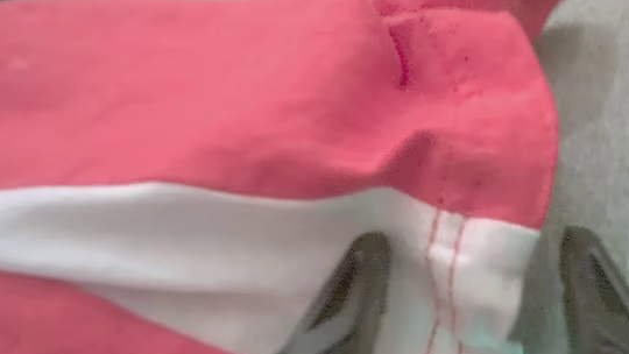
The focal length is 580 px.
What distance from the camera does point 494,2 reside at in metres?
0.135

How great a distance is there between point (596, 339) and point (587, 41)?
11.2cm

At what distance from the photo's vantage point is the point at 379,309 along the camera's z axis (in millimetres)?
94

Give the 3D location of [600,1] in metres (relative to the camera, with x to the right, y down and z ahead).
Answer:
(0.091, -0.058, 0.173)

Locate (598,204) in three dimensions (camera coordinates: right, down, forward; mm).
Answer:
(59, 6, 112)

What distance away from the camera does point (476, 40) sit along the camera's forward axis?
115 millimetres

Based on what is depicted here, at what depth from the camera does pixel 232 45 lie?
0.462ft

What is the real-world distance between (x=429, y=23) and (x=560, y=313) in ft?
0.215

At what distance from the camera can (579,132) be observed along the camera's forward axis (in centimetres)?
13.1

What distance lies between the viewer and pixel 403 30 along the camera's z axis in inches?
4.89

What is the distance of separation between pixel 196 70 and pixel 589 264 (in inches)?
3.76

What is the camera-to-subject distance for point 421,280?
0.325 feet

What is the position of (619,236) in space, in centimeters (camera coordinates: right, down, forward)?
(6.0, 1.2, 10.5)

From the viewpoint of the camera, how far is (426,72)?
119mm

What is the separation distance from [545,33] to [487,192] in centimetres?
10.0

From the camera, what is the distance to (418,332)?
9.8cm
